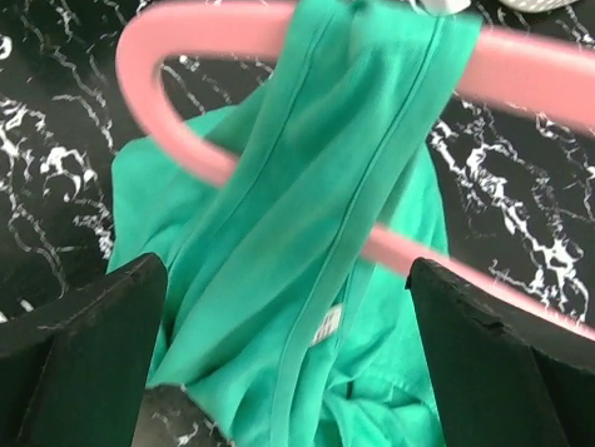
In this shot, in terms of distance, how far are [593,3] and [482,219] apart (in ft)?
0.993

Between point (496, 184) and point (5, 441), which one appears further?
point (496, 184)

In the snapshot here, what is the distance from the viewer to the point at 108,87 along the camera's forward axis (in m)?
0.407

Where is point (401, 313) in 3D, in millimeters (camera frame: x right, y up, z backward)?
(81, -70, -382)

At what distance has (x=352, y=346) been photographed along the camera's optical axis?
0.361 meters

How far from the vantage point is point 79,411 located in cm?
9.1

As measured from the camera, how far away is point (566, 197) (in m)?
0.459

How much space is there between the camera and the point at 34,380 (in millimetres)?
76

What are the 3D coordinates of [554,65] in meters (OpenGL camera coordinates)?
(0.057, 0.035, -0.107)

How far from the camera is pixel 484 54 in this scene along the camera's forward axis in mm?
114

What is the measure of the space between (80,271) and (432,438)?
0.967 feet

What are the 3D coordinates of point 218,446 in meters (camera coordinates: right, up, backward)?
(-0.057, -0.161, -0.356)

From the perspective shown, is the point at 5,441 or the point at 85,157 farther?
the point at 85,157

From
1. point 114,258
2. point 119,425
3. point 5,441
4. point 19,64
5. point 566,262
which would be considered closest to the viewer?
point 5,441

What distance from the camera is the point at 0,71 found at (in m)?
0.394

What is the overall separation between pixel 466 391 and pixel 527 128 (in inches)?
17.13

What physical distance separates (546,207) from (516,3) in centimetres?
21.1

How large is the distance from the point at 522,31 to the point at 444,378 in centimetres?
49.4

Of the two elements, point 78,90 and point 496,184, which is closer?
point 78,90

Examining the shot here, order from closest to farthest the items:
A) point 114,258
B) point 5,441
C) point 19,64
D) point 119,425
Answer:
point 5,441, point 119,425, point 114,258, point 19,64

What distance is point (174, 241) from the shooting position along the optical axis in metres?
0.332

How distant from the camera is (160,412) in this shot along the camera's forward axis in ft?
1.164

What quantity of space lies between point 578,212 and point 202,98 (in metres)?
0.362
